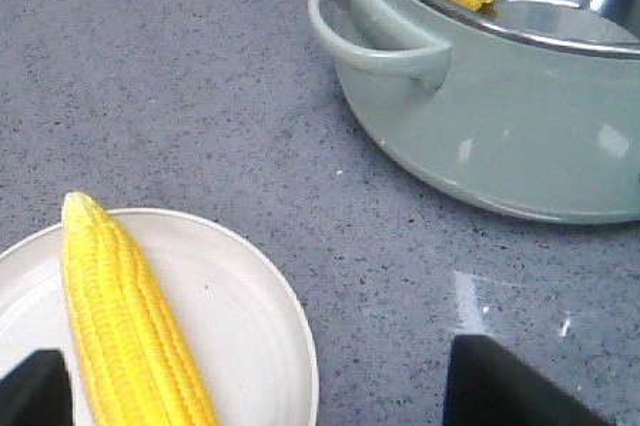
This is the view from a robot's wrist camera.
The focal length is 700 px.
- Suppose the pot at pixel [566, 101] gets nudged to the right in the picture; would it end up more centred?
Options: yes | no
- no
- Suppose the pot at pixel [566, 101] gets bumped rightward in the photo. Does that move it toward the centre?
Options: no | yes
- no
